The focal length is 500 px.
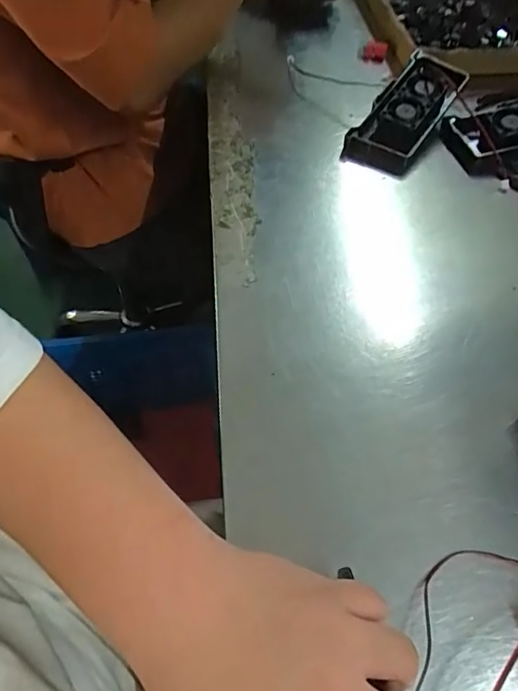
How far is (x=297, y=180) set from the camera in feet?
1.586

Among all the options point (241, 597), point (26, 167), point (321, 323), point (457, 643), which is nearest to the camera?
point (241, 597)

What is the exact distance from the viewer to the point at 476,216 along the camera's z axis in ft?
1.529

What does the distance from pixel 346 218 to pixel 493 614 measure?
12.63 inches

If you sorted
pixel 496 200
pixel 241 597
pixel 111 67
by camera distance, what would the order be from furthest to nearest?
pixel 111 67 → pixel 496 200 → pixel 241 597

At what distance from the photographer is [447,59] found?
556 mm

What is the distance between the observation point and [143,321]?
1.193 meters

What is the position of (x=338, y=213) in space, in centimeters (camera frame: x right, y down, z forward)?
(7.3, -12.0, 45.6)

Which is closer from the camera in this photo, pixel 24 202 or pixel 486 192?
pixel 486 192

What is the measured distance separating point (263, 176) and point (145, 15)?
21.0 centimetres

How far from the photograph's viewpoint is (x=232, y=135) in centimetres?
51.7

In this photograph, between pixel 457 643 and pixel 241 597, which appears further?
pixel 457 643

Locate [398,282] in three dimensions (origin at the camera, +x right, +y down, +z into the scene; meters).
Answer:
(0.115, -0.052, 0.411)

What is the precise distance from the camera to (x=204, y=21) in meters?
0.551

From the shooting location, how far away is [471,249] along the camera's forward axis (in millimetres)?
441

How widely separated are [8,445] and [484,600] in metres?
0.274

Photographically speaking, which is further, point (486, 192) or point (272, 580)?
point (486, 192)

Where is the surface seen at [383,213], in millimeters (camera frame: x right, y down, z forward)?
(112, -120, 451)

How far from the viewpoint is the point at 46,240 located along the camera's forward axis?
848mm

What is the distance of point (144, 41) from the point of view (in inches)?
20.97

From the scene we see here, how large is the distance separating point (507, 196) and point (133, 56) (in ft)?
1.373

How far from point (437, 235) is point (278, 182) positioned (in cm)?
15.7

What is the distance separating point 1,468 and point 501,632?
28.3 cm
